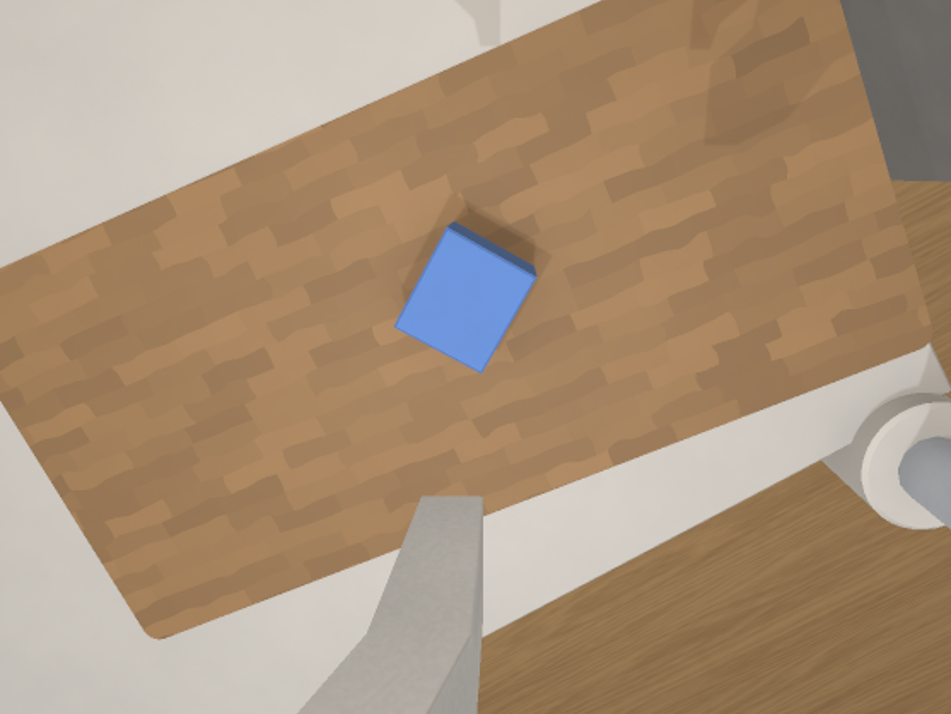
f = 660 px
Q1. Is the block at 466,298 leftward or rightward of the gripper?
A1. left

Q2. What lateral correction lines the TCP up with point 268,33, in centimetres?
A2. 18.4 centimetres to the left

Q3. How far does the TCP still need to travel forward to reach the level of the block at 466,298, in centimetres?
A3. 27.8 centimetres

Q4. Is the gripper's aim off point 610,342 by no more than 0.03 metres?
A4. no

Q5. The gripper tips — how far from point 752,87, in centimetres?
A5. 35.9 centimetres

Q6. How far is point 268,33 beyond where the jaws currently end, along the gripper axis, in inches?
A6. 13.1 inches

